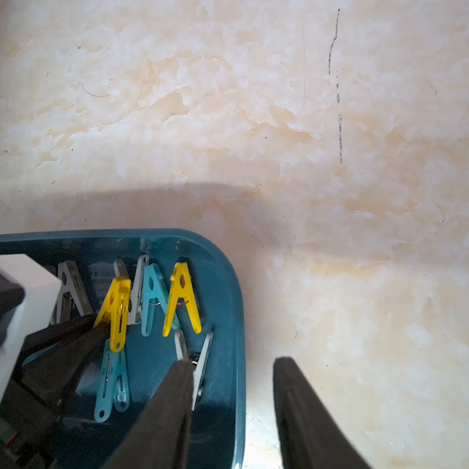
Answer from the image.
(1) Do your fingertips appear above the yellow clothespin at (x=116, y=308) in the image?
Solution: No
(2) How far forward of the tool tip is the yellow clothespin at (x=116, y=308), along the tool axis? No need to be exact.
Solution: Approx. 11 centimetres
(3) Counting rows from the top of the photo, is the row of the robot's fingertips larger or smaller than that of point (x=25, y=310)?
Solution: Larger
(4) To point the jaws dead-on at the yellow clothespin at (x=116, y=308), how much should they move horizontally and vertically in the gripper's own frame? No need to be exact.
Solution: 10 centimetres to the left, 7 centimetres down
